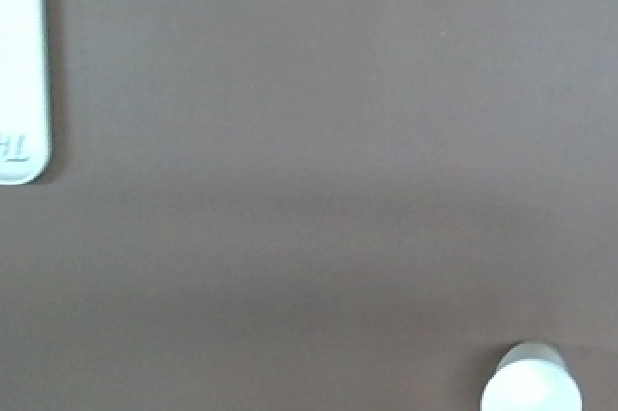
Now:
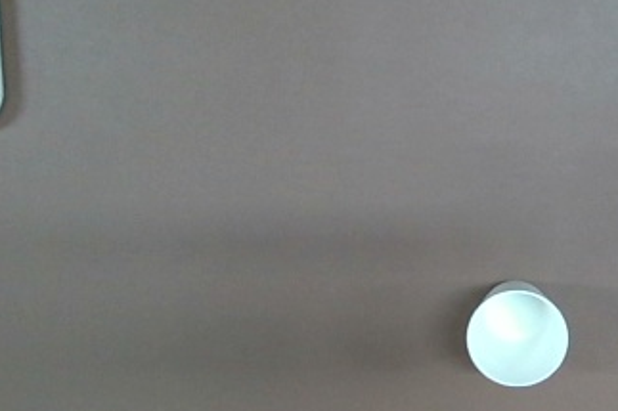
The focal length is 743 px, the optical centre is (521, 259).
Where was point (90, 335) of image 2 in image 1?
[125, 379]
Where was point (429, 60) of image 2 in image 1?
[454, 127]
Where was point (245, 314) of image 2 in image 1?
[272, 365]
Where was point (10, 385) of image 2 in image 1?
out of view
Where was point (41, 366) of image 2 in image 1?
[79, 406]
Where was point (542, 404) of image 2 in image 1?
out of view
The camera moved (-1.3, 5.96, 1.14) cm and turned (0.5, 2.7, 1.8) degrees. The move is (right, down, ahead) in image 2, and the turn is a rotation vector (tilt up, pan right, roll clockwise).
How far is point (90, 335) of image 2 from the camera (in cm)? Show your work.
Same point in image 1: (125, 379)
Lens distortion: small
Corrected for the turn = (125, 379) rotated by (-0.5, -2.7, -1.8) degrees = (82, 402)
Shift in y = 402 − 335 = 67 px
Pixels from centre = 402 − 259 = 143 px
Depth = (focal length × move down − pixels from centre × move ahead) / shift = (743 × 5.96 − 143 × 1.14) / 67 = (4428.28 − 163.02) / 67 = 4265.26 / 67 = 63.7 cm
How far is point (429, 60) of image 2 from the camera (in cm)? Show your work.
Same point in image 1: (454, 127)
Lens distortion: small
Corrected for the turn = (454, 127) rotated by (-0.5, -2.7, -1.8) degrees = (415, 136)
Shift in y = 136 − 60 = 76 px
Pixels from centre = 136 − 259 = -123 px
Depth = (focal length × move down − pixels from centre × move ahead) / shift = (743 × 5.96 − (-123) × 1.14) / 76 = (4428.28 − (-140.22)) / 76 = 4568.5 / 76 = 60.1 cm
